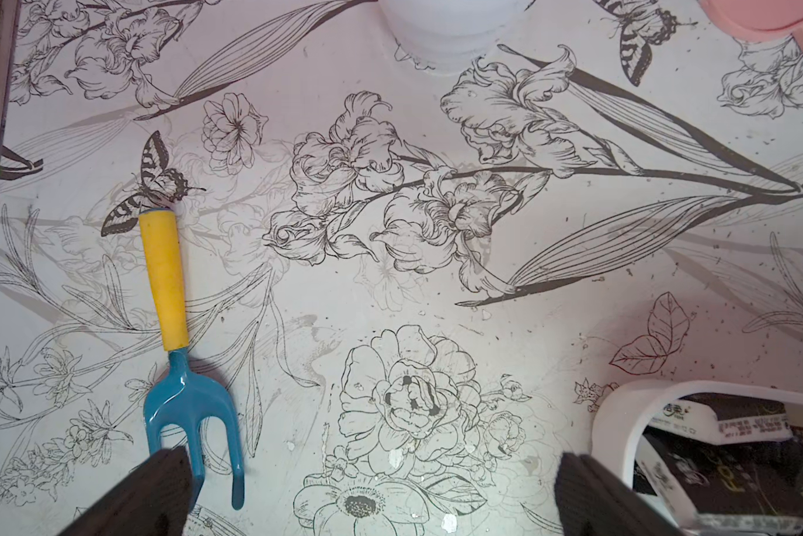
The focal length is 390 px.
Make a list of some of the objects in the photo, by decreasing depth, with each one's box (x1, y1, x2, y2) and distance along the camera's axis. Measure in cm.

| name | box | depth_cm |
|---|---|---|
| blue garden fork | [138, 209, 245, 510] | 29.9 |
| black packet | [648, 393, 791, 445] | 22.9 |

